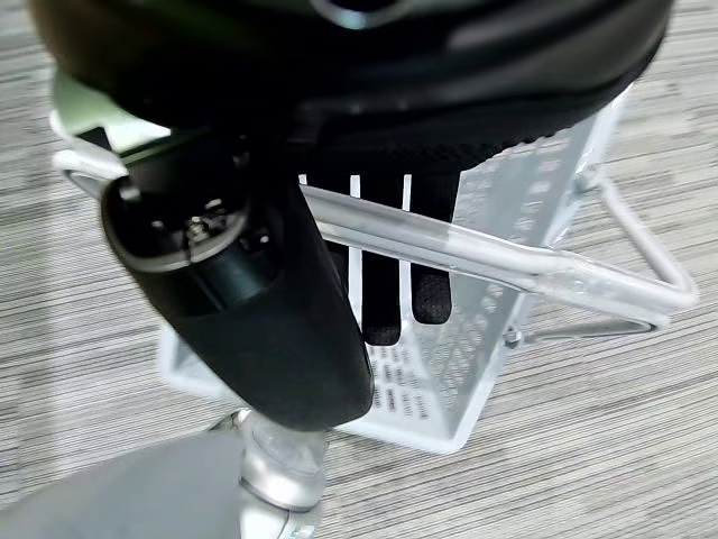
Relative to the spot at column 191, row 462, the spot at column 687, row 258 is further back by 493 millimeters.
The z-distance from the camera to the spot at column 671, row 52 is 852 millimeters.
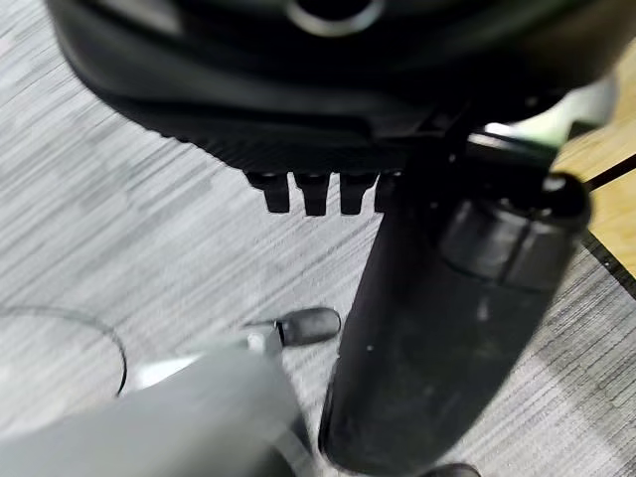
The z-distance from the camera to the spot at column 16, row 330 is 630 millimeters.
